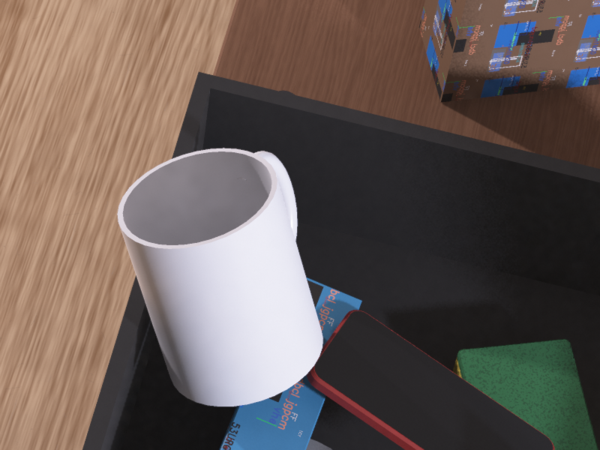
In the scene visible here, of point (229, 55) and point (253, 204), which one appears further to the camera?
point (229, 55)

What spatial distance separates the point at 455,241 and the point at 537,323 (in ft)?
0.235

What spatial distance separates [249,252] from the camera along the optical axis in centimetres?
145.1

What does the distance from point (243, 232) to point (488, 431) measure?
0.207 m

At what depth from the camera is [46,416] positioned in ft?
7.860

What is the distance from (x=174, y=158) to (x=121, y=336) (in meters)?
0.103

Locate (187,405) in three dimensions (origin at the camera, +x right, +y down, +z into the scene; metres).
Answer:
(-0.067, 0.108, 1.622)

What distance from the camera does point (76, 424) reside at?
2394mm

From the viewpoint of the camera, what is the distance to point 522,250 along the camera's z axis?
1.673 metres

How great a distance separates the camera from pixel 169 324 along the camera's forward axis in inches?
58.39

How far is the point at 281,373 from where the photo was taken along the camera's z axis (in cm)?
149.8

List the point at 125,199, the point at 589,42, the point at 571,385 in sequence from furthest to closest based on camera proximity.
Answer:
the point at 589,42, the point at 571,385, the point at 125,199

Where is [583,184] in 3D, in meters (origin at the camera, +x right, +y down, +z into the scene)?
(0.168, -0.024, 1.604)

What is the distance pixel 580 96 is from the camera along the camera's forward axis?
5.848ft

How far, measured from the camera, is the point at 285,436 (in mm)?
1516

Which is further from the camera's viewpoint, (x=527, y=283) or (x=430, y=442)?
(x=527, y=283)

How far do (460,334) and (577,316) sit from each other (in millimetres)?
75

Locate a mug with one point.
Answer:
(227,283)
